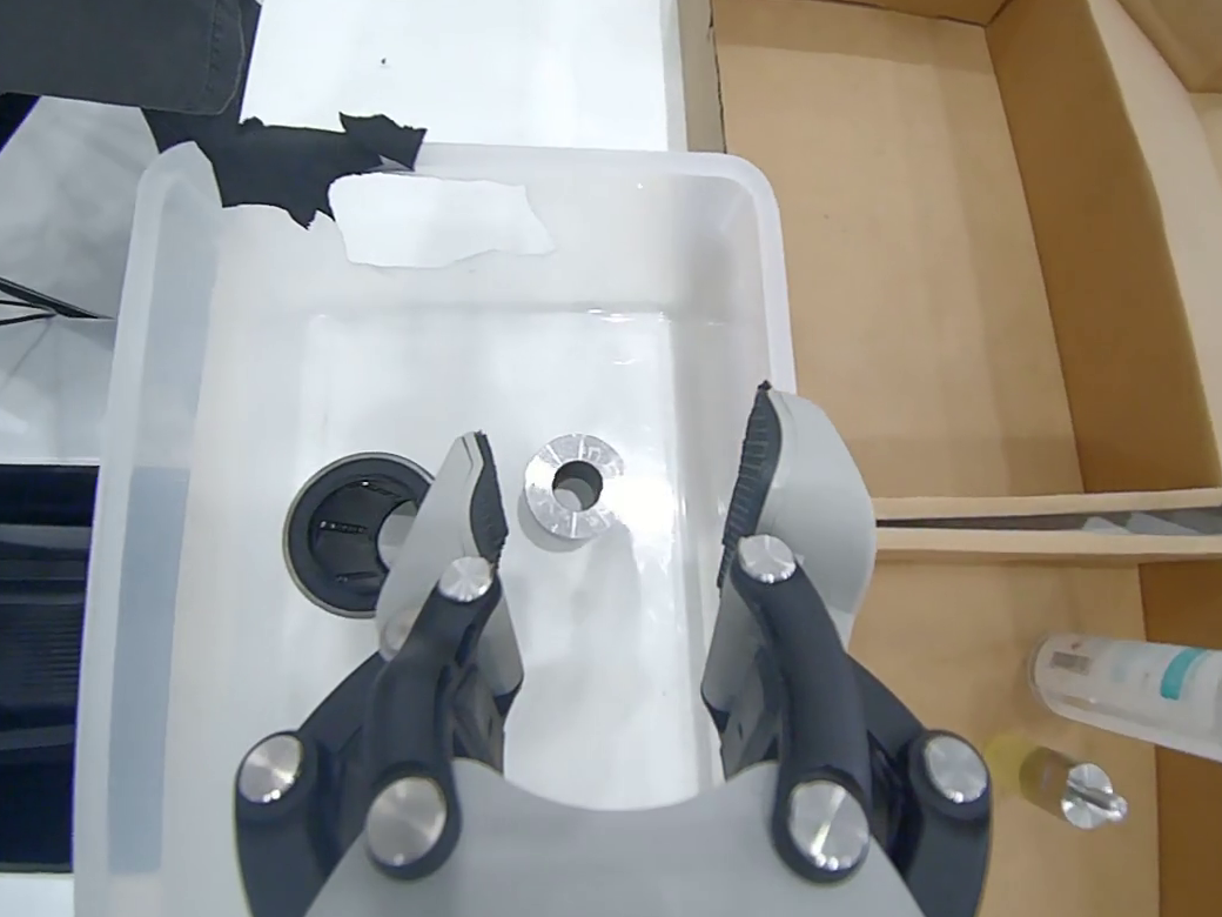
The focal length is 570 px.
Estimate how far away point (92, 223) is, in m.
0.787
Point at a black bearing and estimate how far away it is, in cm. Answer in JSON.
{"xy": [341, 533], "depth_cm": 19.9}
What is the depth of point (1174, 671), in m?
0.197
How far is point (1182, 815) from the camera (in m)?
0.243
